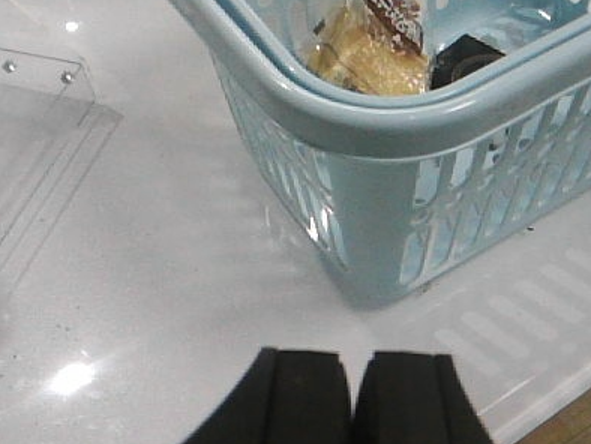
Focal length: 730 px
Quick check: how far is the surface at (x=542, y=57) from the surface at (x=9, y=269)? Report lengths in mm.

About 338 mm

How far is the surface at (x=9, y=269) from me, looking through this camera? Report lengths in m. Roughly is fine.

About 0.46 m

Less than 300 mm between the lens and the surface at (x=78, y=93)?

No

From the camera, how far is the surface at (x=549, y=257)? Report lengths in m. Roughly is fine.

About 0.43 m

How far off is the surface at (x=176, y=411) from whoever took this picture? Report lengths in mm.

About 396 mm

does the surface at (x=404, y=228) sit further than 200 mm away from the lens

Yes

